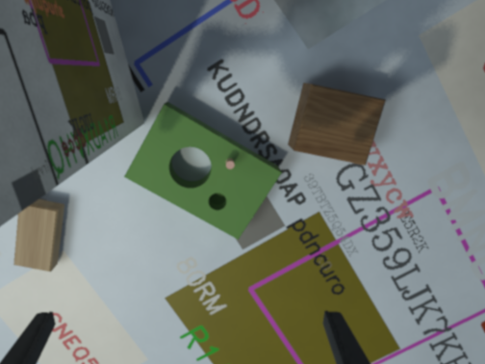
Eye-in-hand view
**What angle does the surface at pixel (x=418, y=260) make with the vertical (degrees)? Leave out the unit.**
90

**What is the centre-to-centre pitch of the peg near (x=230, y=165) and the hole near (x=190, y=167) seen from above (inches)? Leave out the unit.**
1.0

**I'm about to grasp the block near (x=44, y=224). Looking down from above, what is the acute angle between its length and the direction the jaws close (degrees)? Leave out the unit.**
78

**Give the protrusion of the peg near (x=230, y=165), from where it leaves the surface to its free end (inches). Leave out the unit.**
0.3

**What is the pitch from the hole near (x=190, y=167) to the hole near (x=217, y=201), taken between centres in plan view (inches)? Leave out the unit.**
1.1

